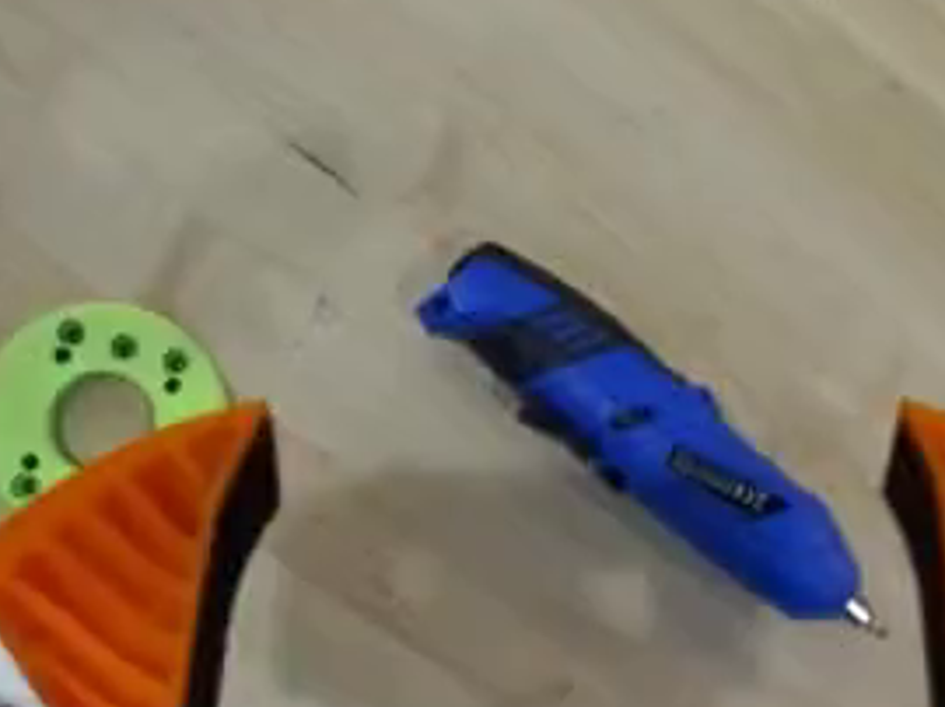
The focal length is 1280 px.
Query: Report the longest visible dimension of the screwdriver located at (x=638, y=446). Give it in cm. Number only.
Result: 20.3
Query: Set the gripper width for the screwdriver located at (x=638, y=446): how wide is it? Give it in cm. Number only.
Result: 5.3
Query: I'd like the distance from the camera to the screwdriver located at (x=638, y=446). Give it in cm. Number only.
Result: 48.5
